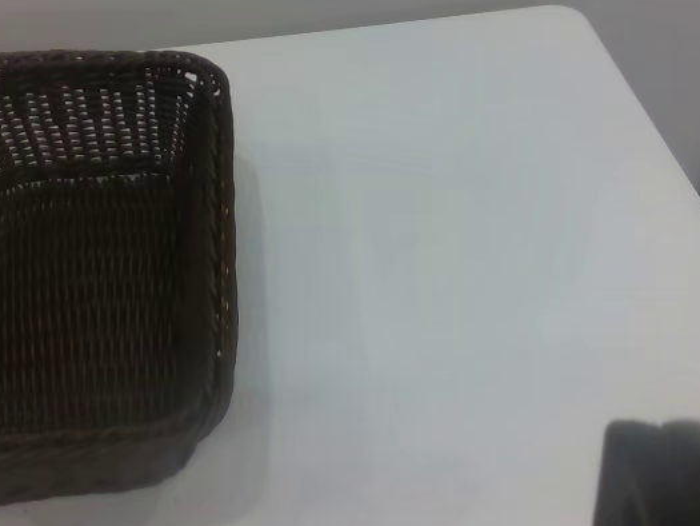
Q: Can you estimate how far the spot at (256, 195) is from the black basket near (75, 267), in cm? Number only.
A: 13.7
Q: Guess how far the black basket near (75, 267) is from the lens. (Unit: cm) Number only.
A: 54.9
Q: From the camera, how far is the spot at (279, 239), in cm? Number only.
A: 57.2
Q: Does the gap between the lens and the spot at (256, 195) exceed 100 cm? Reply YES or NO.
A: NO
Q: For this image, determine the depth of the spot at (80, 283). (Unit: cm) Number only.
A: 54.0
